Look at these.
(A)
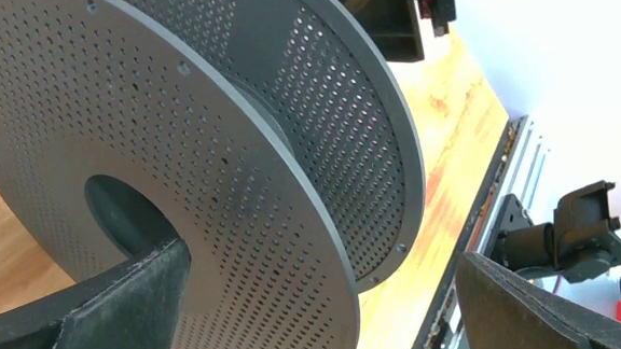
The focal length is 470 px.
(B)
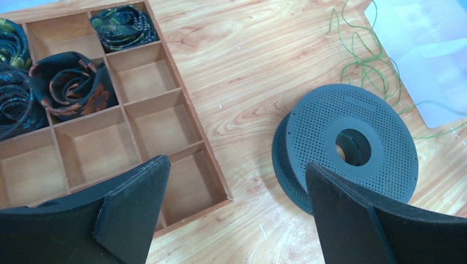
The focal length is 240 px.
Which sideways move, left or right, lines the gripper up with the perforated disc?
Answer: right
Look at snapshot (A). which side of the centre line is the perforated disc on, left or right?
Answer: left
